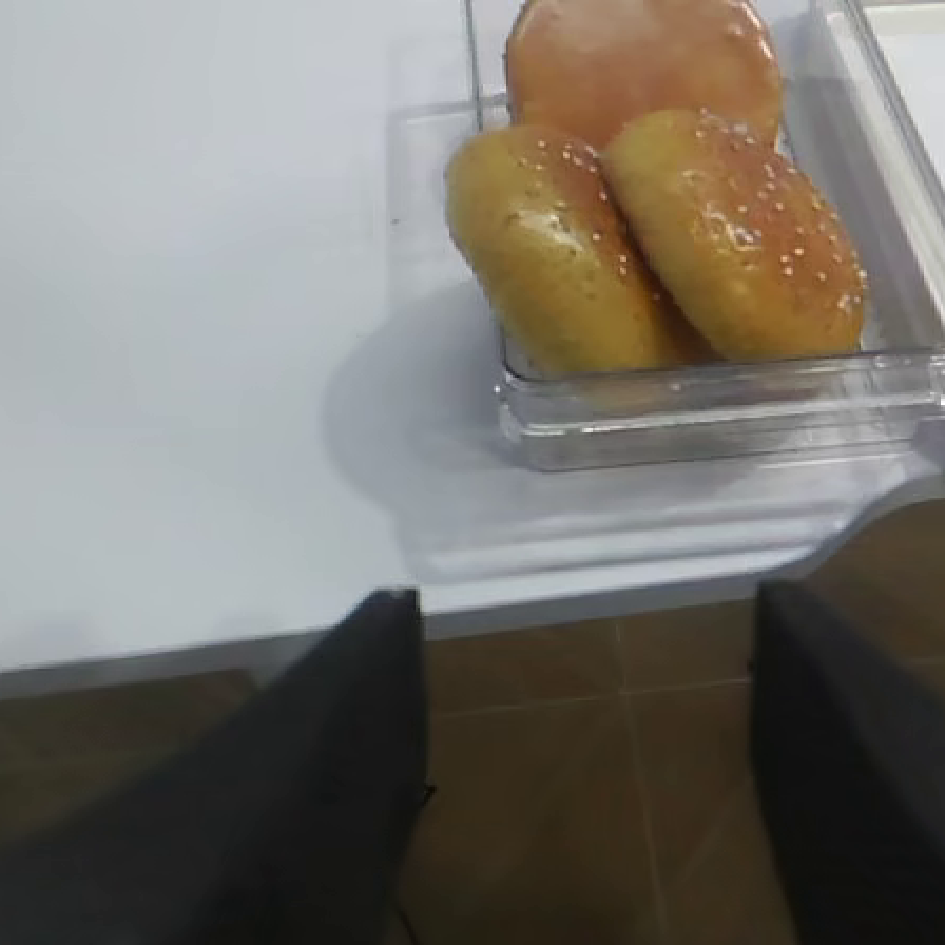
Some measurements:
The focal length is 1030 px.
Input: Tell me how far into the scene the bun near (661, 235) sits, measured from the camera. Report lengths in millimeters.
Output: 256mm
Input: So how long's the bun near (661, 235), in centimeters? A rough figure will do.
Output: 8cm
